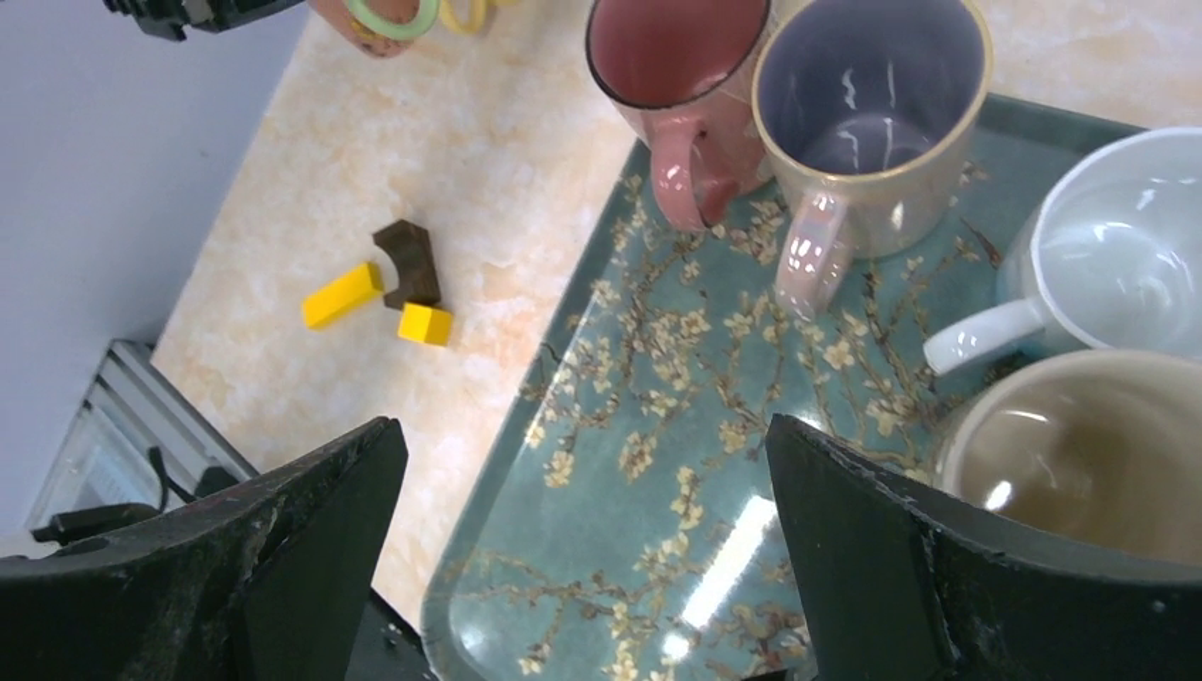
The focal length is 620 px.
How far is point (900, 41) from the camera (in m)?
0.26
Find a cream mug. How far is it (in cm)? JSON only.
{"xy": [873, 67], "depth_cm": 28.3}
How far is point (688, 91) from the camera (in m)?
0.35
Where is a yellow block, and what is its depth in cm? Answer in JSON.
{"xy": [356, 287], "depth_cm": 47.6}
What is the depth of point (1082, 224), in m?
0.28
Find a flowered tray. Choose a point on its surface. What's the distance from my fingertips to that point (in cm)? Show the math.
Where the fingertips would meet: pixel (585, 429), depth: about 14.9 cm
Flowered tray: pixel (615, 575), depth: about 36.9 cm
Ahead = object depth - fingertip depth = 36.9 - 14.9 = 22.0 cm
Right of the fingertips: about 1.3 cm
Down from the fingertips: about 11.9 cm
Total distance = sqrt(ahead^2 + right^2 + down^2) = sqrt(22.0^2 + 1.3^2 + 11.9^2) = 25.0 cm
